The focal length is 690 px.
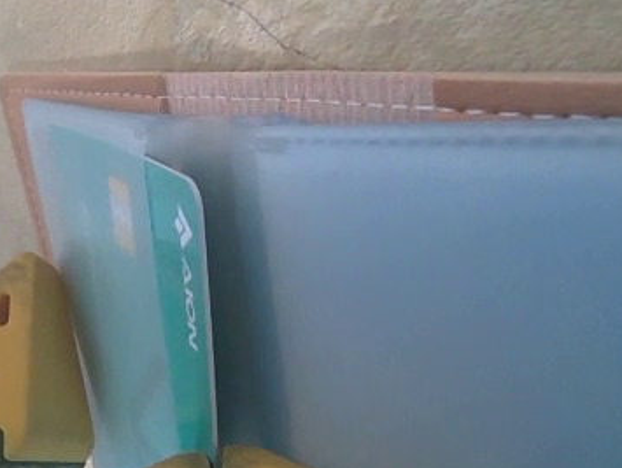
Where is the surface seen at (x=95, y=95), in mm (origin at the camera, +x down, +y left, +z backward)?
(-23, 36, -111)

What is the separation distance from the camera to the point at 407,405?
0.271 feet

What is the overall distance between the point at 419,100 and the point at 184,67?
3.9cm

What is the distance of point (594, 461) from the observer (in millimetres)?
70

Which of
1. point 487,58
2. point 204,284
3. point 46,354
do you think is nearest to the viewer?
point 487,58

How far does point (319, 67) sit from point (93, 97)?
1.90 inches

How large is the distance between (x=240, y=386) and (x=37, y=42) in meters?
0.07

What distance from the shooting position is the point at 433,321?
0.252 feet

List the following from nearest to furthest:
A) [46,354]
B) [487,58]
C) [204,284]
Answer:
1. [487,58]
2. [204,284]
3. [46,354]

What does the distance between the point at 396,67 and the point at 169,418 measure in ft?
0.21

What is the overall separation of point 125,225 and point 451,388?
0.05 metres

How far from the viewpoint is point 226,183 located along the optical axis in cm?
9.2

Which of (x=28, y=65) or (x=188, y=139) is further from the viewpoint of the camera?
(x=28, y=65)

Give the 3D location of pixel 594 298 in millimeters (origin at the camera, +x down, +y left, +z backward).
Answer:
(6, -25, -65)

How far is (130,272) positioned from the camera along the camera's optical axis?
10.4cm

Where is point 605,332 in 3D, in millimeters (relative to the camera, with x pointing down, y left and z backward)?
(9, -26, -66)

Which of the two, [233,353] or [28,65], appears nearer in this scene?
[233,353]

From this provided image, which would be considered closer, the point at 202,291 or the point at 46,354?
the point at 202,291

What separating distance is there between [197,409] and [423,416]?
0.03 m

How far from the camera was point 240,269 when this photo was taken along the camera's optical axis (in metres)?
0.10

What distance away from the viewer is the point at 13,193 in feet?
0.51

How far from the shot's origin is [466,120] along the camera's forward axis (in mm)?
70

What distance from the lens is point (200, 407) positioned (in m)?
0.10
